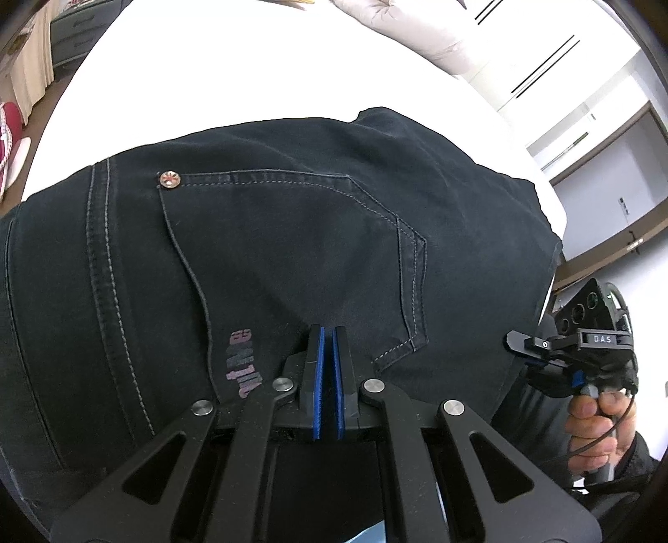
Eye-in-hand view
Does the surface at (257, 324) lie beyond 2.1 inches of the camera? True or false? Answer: True
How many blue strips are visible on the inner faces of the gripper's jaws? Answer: There are two blue strips.
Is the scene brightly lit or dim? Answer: The scene is brightly lit.
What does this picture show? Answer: A black gripper reaches over a dark garment with a pocket and a metal rivet, spread on a white surface, while a person's hand holds another device at the right.
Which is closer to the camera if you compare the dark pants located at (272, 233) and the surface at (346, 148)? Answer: That would be the dark pants located at (272, 233).
